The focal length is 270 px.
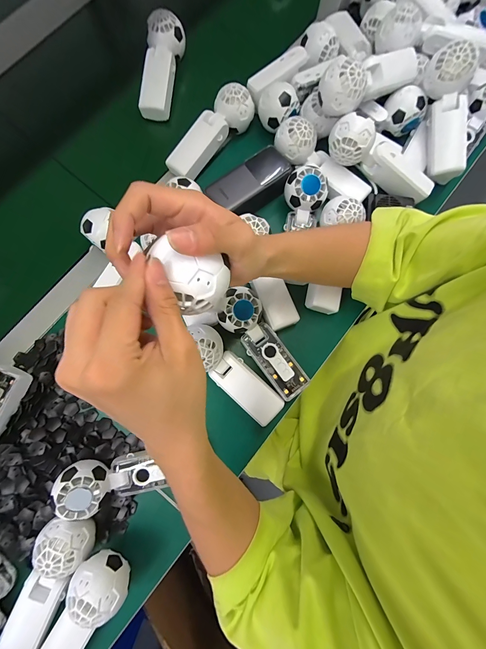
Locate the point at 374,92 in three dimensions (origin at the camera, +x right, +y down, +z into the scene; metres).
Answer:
(0.191, -0.337, 0.393)

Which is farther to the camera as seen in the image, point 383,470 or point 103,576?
point 103,576

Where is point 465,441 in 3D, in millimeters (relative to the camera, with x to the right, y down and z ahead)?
(150, 79, 182)

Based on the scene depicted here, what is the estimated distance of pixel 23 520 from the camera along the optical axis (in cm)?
33.8

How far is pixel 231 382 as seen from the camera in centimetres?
36.7

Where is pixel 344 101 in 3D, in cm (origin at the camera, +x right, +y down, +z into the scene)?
(13.8, -30.2, 36.7)

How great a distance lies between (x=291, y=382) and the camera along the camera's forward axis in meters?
0.374

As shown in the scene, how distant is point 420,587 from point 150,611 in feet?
2.679

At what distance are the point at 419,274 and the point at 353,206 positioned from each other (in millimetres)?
139

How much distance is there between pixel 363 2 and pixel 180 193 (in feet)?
1.939

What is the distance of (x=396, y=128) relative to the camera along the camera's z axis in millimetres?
436

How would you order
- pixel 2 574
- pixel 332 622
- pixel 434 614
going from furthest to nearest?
pixel 2 574 → pixel 332 622 → pixel 434 614

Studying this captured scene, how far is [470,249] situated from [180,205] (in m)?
0.266

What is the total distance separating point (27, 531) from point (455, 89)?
819mm

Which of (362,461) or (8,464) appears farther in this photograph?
(8,464)

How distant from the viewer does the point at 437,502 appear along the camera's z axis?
18.2 centimetres

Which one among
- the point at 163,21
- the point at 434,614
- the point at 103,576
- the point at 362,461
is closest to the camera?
the point at 434,614

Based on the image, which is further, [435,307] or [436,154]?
[436,154]

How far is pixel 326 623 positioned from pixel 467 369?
213 mm

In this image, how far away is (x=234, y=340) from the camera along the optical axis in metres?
0.398

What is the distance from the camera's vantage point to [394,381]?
0.277 m

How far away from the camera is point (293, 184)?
1.283 feet

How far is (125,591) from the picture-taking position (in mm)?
311
